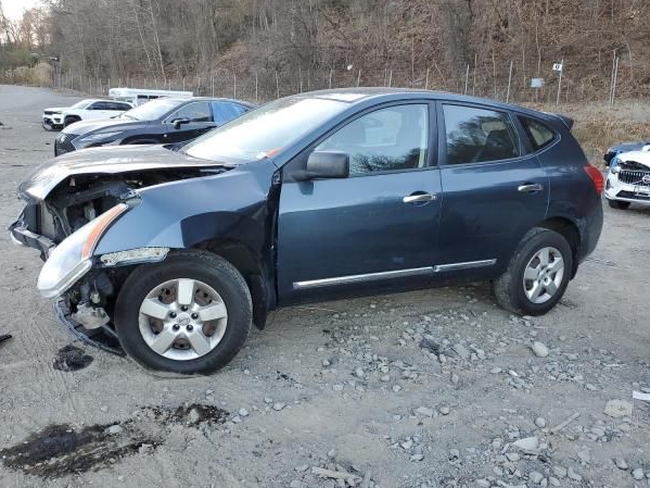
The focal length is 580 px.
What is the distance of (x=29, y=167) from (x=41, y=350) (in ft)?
31.2

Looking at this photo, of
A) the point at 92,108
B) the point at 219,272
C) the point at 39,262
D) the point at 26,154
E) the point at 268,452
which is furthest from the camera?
the point at 92,108

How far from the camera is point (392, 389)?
3.56 meters

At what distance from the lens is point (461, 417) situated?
330 centimetres

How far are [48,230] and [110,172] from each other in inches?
28.9

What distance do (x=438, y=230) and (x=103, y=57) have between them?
62.9 metres

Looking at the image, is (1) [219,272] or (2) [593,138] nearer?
(1) [219,272]

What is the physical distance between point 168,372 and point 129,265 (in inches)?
27.8

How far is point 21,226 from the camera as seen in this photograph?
4136 mm

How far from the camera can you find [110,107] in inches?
912

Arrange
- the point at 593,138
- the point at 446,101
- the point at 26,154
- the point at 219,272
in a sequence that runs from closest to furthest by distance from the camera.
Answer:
the point at 219,272 < the point at 446,101 < the point at 26,154 < the point at 593,138

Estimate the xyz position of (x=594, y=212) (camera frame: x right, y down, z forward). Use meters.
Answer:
(2.30, -0.27, 4.99)

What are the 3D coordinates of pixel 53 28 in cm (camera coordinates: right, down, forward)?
(-3168, -2508, 6768)

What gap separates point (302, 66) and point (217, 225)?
3205cm

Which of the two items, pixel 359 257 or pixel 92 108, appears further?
pixel 92 108

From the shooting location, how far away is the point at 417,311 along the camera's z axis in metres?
4.76

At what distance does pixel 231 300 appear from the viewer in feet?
11.4

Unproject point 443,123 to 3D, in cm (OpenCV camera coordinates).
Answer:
(86, -88, 426)

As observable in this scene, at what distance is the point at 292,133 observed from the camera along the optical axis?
3.95m

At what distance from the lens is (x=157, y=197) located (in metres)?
3.34

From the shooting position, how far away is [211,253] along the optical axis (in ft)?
11.5

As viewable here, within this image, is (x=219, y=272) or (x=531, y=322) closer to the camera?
(x=219, y=272)

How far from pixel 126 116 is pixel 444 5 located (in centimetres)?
1886
